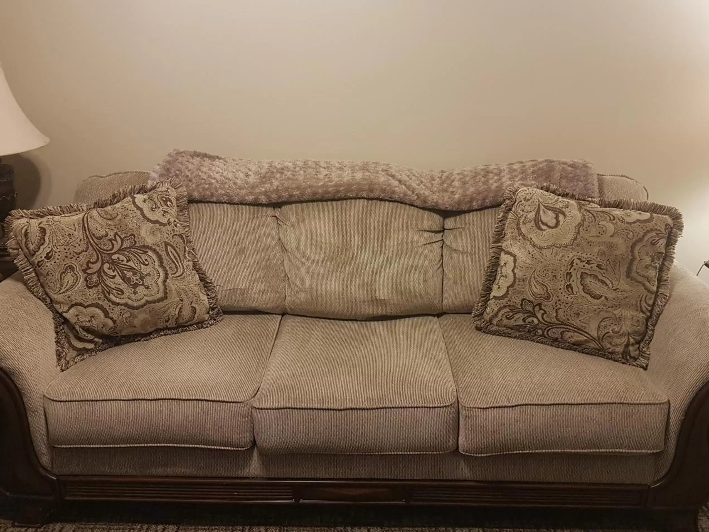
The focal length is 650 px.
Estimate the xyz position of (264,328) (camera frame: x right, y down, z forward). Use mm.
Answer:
(-288, 201, 2106)

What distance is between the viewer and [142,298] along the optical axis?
6.37ft

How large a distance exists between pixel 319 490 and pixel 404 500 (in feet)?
0.79

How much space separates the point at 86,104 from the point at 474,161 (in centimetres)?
150

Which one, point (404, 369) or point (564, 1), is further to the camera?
point (564, 1)

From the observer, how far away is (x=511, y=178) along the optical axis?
2.12 meters

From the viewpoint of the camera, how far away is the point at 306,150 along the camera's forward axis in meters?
2.52

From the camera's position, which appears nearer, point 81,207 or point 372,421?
point 372,421

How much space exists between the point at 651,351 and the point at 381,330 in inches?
31.9

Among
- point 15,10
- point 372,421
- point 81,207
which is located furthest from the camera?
point 15,10

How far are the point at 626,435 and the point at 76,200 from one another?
6.23 ft

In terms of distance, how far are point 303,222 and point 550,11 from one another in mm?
1159

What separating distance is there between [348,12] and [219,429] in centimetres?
150

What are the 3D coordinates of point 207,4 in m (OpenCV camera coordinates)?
(-0.53, -0.93, 2.34)

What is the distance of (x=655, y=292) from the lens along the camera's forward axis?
1.87 metres

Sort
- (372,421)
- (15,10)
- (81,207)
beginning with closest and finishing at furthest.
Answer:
1. (372,421)
2. (81,207)
3. (15,10)

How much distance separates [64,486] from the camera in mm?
1867

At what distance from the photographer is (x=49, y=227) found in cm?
191

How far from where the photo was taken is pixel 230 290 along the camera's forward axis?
2158mm

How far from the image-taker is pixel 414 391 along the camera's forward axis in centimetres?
173

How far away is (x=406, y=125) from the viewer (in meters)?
2.46

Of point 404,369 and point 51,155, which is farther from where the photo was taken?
point 51,155

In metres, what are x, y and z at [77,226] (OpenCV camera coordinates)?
(-0.81, -0.12, 1.93)
